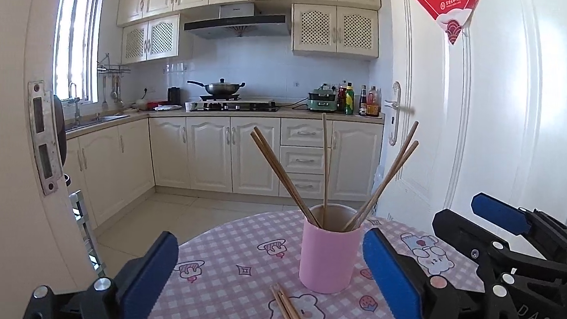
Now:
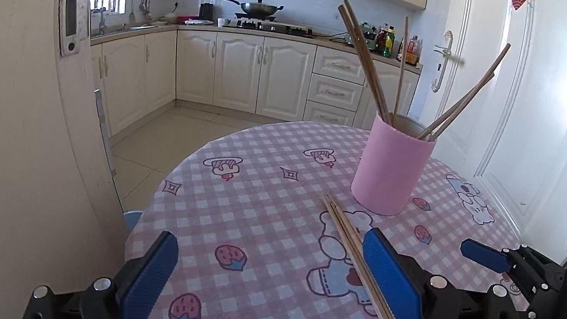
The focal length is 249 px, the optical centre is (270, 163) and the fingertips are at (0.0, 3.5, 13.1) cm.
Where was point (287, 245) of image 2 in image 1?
out of view
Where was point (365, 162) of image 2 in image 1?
[304, 256]
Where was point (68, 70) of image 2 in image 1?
[51, 204]
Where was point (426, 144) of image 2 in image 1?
[352, 233]
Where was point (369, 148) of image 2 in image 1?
[305, 244]
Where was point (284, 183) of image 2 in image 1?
[239, 279]
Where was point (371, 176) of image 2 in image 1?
[311, 266]
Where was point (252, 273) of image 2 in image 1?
out of view
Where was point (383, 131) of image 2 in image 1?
[311, 231]
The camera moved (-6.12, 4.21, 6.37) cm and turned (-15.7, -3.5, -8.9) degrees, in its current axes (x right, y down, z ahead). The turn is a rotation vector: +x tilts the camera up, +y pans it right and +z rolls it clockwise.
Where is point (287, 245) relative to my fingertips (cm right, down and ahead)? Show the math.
In image 1: out of view, so can't triangulate
Depth: about 23.1 cm
Right of the camera: about 1.6 cm
Down from the camera: about 7.9 cm
Offset = (right, down, depth) - fingertips = (1.6, 7.9, 23.1) - (0.0, 3.5, 13.1) = (1.6, 4.4, 10.0) cm
Between the fingers? no
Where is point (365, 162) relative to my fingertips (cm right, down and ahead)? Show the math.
In image 1: (304, 256)
Lens distortion: too large to triangulate
Depth: about 28.6 cm
Right of the camera: about 11.4 cm
Down from the camera: about -0.1 cm
Offset = (right, down, depth) - fingertips = (11.4, -0.1, 28.6) - (0.0, 3.5, 13.1) = (11.4, -3.6, 15.5) cm
Between the fingers? no
